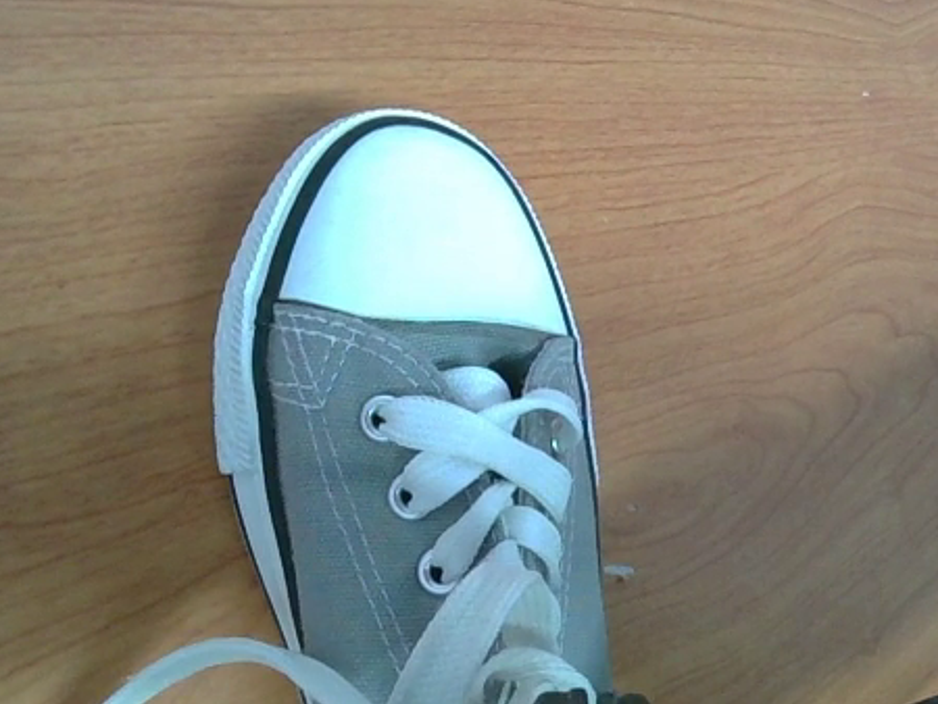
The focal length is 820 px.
The true width of the white toe cap is 5.5 centimetres.
The sneaker is at a depth of 16.1 centimetres.
